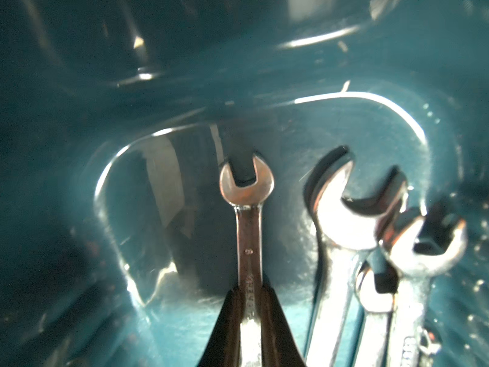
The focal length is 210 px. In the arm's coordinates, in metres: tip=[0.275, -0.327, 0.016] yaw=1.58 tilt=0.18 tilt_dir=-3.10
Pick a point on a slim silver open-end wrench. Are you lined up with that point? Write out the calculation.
Slim silver open-end wrench: pixel (248, 247)
Spot straight below the gripper: (251, 298)
Gap right in the image ≈ -0.001 m
Gap up in the image ≈ 0.028 m
Image right, in the arm's axes = (cos(yaw), sin(yaw)) = (cos(1.58), sin(1.58)) = (-0.009, 1.000)
Image up, in the arm's axes = (-sin(yaw), cos(yaw)) = (-1.000, -0.009)
Move = gap right * image right + gap up * image up = -0.001 * (-0.009, 1.000) + 0.028 * (-1.000, -0.009) = (-0.028, -0.001) m
Goal = tip + move = (0.275, -0.327) + (-0.028, -0.001) = (0.247, -0.328) m
Length of the move = sqrt((-0.028)^2 + (-0.001)^2) = 0.028 m
Lined up (within 0.02 m)? 0.028 >= 0.02, so no
